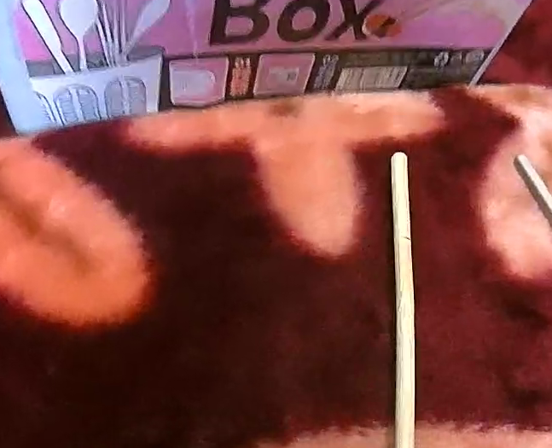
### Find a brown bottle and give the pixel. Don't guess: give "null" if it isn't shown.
null

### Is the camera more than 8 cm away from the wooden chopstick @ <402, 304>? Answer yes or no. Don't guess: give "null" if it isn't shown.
yes

